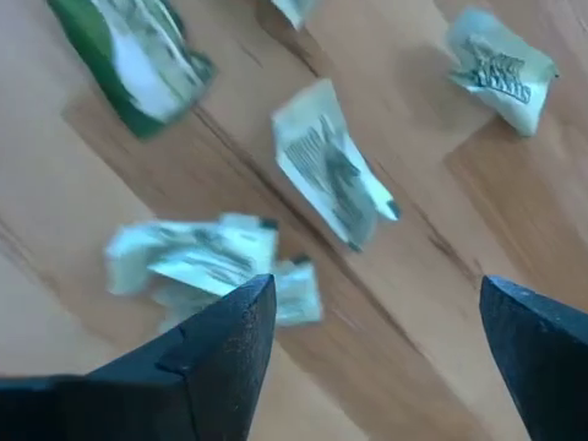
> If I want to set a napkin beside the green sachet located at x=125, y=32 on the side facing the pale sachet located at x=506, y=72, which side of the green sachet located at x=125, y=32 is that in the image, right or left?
right
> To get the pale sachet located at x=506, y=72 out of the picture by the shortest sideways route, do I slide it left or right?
right
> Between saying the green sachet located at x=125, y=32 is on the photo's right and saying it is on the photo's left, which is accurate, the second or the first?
the second
